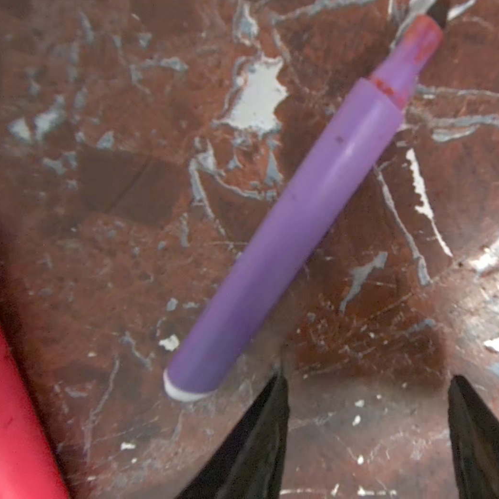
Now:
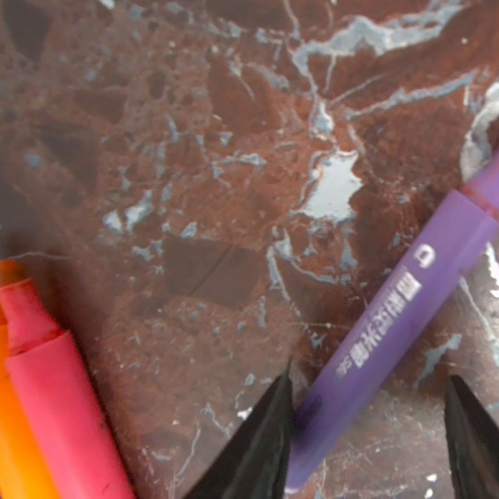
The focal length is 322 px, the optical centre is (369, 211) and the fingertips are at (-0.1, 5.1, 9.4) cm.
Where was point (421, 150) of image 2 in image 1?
[346, 59]
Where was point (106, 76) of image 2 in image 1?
out of view
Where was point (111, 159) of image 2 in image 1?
[17, 59]
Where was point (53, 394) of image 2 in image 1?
out of view
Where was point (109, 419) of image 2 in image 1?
[16, 353]
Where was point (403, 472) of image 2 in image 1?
[331, 399]
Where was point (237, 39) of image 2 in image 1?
out of view
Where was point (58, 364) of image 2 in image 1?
out of view
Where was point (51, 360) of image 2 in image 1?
out of view
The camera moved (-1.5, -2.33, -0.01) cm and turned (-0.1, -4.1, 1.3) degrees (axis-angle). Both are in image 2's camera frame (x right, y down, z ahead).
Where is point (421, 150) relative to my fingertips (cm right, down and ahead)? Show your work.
In image 1: (346, 59)
Lens distortion: small
Without the rotation = (346, 59) rotated by (0.1, 4.1, -1.3) degrees = (366, 59)
Shift in y = 59 - 150 = -91 px
Pixels from centre = 59 - 211 = -152 px
Depth = (focal length × move down - pixels from centre × move ahead) / shift = (322 × (-2.33) - (-152) × (-0.01)) / (-91) = (-750.26 - 1.52) / (-91) = -751.78 / (-91) = 8.3 cm
Right of the camera ≈ 1.3 cm
Down from the camera ≈ -1.4 cm
From the fingertips = (right, down, depth) - fingertips = (1.3, -1.4, 8.3) - (-0.1, 5.1, 9.4) = (1.4, -6.5, -1.1) cm
Between the fingers? no
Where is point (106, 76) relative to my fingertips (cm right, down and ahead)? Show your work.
In image 1: out of view, so can't triangulate
Depth by eye ≈ 9.3 cm
Right of the camera ≈ -7.6 cm
Down from the camera ≈ -3.6 cm
From the fingertips = (right, down, depth) - fingertips = (-7.6, -3.6, 9.3) - (-0.1, 5.1, 9.4) = (-7.5, -8.7, -0.1) cm
Between the fingers? no
